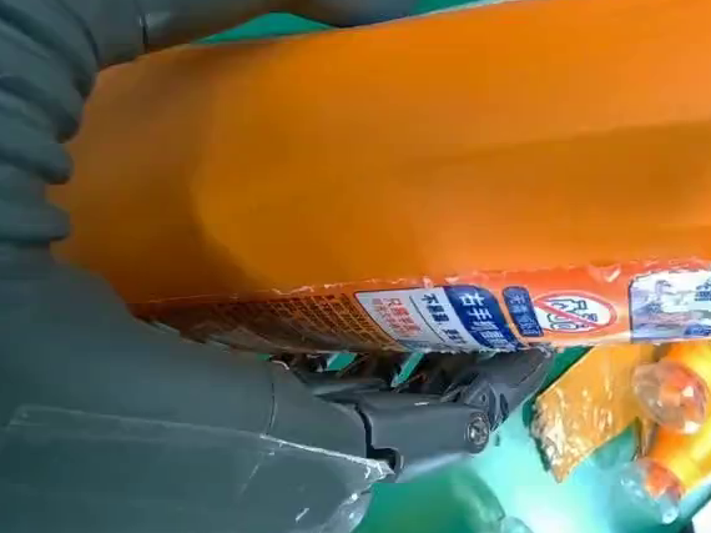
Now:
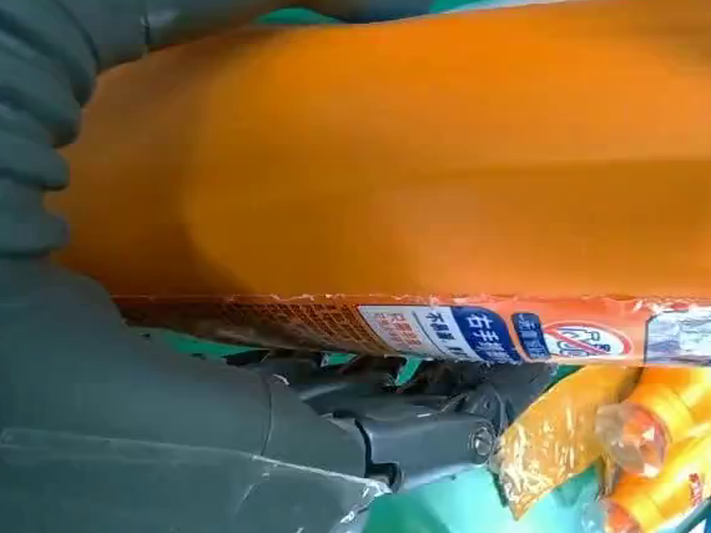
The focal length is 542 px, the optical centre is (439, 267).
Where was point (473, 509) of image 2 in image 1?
[517, 474]
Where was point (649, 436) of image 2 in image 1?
[688, 393]
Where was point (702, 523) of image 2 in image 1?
out of view
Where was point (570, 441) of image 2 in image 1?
[608, 403]
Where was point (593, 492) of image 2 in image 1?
[630, 453]
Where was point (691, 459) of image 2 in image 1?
out of view
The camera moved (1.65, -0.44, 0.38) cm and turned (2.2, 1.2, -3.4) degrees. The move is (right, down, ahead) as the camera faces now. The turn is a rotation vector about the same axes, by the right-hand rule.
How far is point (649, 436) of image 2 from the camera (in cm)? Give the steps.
Same point in image 1: (688, 393)
Lens distortion: small
Corrected for the turn = (688, 393) rotated by (-2.2, -1.2, 3.4) degrees = (668, 428)
Parallax in x = 668 − 649 = 19 px
Pixels from centre = 668 − 439 = 229 px
Depth = (focal length × move right − pixels from centre × move ahead) / parallax = (542 × 1.65 − 229 × 0.38) / 19 = (894.3 − 87.02) / 19 = 807.28 / 19 = 42.5 cm
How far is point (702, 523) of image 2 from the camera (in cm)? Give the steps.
Same point in image 1: out of view, so can't triangulate
Depth by eye ≈ 75.8 cm
